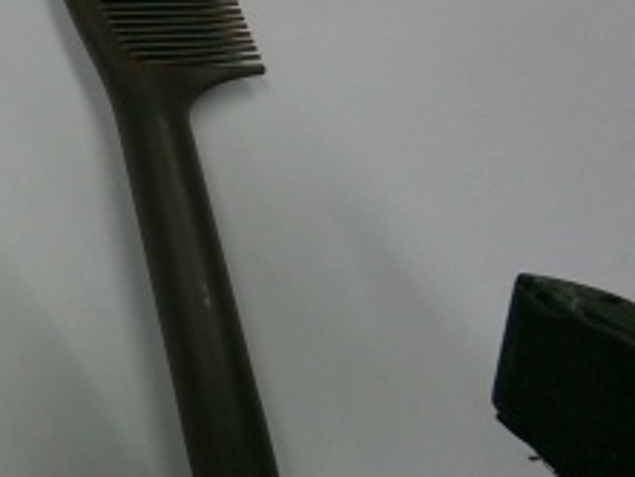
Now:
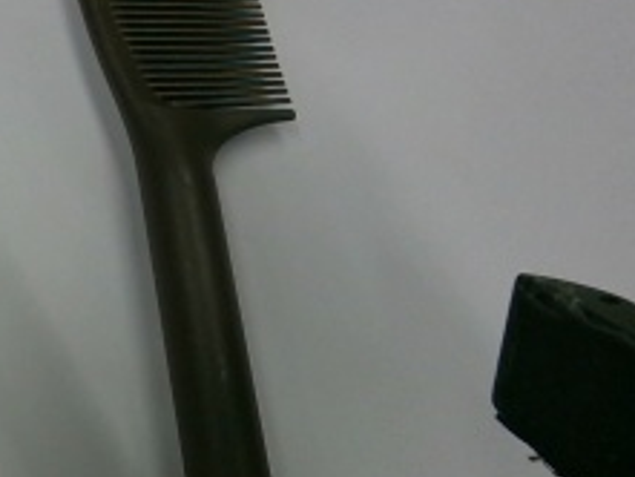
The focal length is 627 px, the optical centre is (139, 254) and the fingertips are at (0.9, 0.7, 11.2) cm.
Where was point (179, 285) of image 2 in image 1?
[161, 225]
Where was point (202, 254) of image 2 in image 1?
[181, 194]
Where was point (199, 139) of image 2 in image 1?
[174, 90]
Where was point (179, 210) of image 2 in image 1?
[158, 155]
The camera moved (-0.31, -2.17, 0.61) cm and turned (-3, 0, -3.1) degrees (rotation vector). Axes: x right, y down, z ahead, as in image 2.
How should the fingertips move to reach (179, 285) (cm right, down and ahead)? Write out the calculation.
Same point in image 1: (161, 225)
Lens distortion: small
Without the rotation = (161, 225) rotated by (3, 0, 3.1) degrees = (164, 193)
Shift in y = 193 - 285 = -92 px
Pixels from centre = 193 - 254 = -61 px
Depth = (focal length * move down - pixels from centre * move ahead) / shift = (627 * (-2.17) - (-61) * 0.61) / (-92) = (-1360.59 - (-37.21)) / (-92) = -1323.38 / (-92) = 14.4 cm
Right of the camera = (x - centre x) * depth / focal length = (179 - 139) * 14.4 / 627 = 0.9 cm
Down from the camera = (y - centre y) * depth / focal length = (285 - 254) * 14.4 / 627 = 0.7 cm
Offset = (right, down, depth) - fingertips = (0.9, 0.7, 14.4) - (0.9, 0.7, 11.2) = (0.0, 0.0, 3.2) cm
Between the fingers? no
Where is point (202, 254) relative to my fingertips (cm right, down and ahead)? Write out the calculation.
Same point in image 1: (181, 194)
Lens distortion: small
Without the rotation = (181, 194) rotated by (3, 0, 3.1) degrees = (185, 163)
Shift in y = 163 - 254 = -91 px
Pixels from centre = 163 - 254 = -91 px
Depth = (focal length * move down - pixels from centre * move ahead) / shift = (627 * (-2.17) - (-91) * 0.61) / (-91) = (-1360.59 - (-55.51)) / (-91) = -1305.08 / (-91) = 14.3 cm
Right of the camera = (x - centre x) * depth / focal length = (202 - 139) * 14.3 / 627 = 1.4 cm
Down from the camera = (y - centre y) * depth / focal length = (254 - 254) * 14.3 / 627 = 0.0 cm
Offset = (right, down, depth) - fingertips = (1.4, 0.0, 14.3) - (0.9, 0.7, 11.2) = (0.5, -0.7, 3.1) cm
Between the fingers? no
